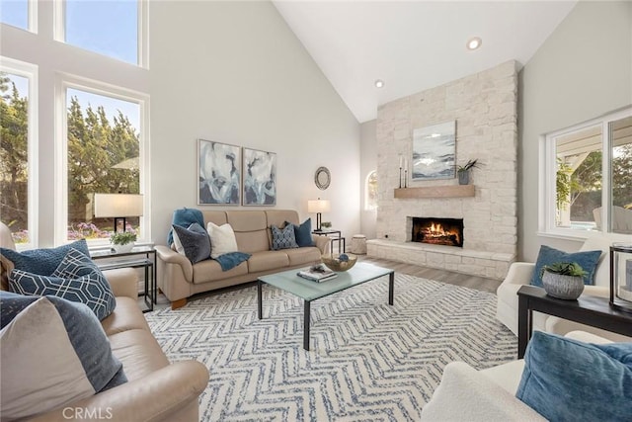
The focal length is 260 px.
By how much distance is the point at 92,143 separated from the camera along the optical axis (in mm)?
3059

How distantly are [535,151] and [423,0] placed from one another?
8.78ft

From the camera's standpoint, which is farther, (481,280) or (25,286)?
(481,280)

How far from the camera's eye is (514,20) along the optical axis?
138 inches

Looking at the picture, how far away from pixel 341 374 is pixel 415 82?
193 inches

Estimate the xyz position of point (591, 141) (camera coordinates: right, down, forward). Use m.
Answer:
(3.38, -0.85, 3.25)

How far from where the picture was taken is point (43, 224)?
268cm

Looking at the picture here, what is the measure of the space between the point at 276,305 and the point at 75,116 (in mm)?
3069

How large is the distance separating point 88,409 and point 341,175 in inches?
217

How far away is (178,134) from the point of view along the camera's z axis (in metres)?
3.54

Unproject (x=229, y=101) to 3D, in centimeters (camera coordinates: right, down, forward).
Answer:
(-132, -167, 404)

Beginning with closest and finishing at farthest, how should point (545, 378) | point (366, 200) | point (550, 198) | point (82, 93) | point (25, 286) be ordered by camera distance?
point (545, 378) < point (25, 286) < point (82, 93) < point (550, 198) < point (366, 200)

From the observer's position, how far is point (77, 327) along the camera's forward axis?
0.81 m

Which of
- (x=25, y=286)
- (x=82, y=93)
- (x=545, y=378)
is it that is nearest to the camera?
(x=545, y=378)

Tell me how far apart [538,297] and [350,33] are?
15.0 ft

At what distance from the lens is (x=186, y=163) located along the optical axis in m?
3.63

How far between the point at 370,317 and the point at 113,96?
3863mm

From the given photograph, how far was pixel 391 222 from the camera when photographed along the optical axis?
5.43 meters

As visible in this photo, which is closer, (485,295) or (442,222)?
(485,295)

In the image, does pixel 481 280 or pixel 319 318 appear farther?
pixel 481 280

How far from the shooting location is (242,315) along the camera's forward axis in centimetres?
259

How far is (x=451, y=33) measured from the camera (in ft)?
12.7

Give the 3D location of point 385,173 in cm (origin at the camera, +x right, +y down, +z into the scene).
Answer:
(145, -78, 552)
